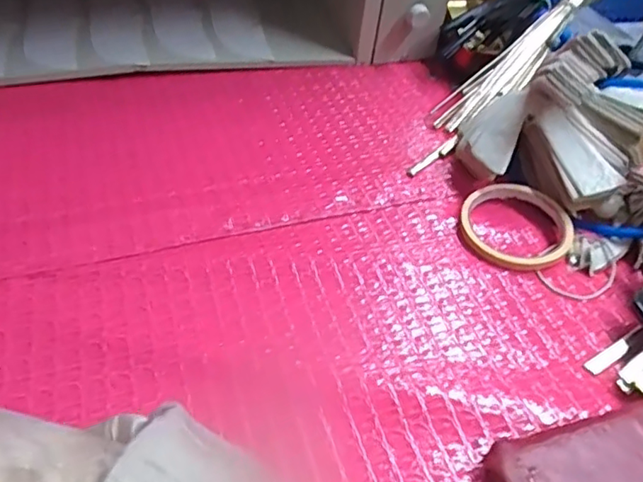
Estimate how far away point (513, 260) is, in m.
0.482
